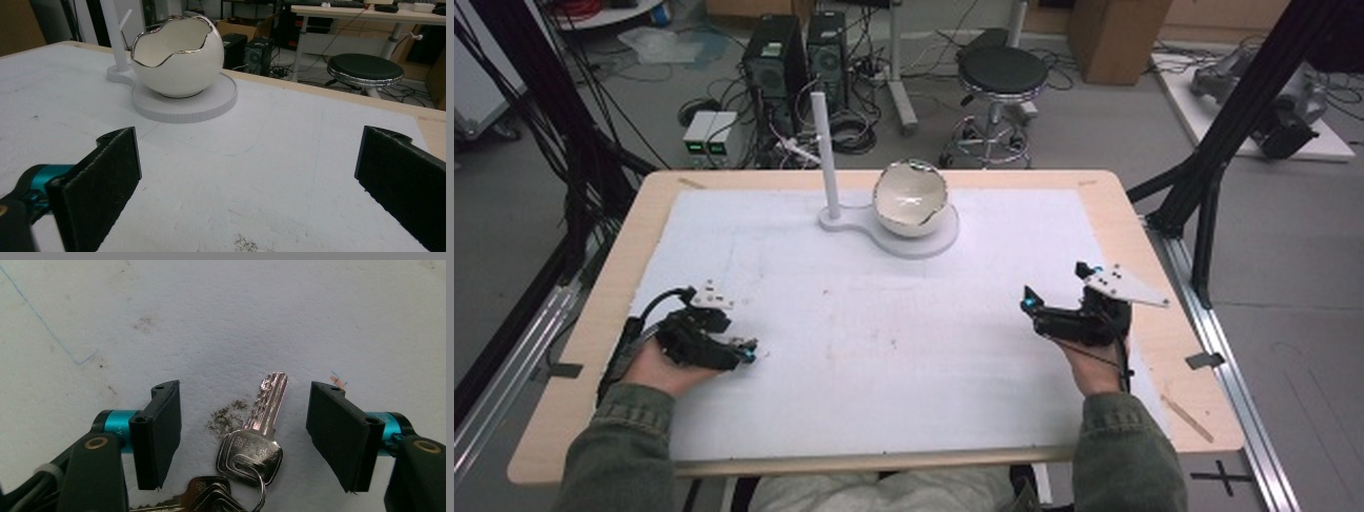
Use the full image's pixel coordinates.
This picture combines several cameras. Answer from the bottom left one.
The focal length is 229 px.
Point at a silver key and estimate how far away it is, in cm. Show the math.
Position in the image: (252, 449)
Opposite edges: (242, 480), (278, 372)
Apparent size = √((278 - 242)² + (480 - 372)²) = 114 px
Actual size ≈ 5.4 cm
Depth = focal length × actual size / apparent size = 229 × 5.4 / 114 = 10.8 cm
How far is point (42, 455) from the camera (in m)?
0.111
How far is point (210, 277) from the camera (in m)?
0.135
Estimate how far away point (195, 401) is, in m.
0.115
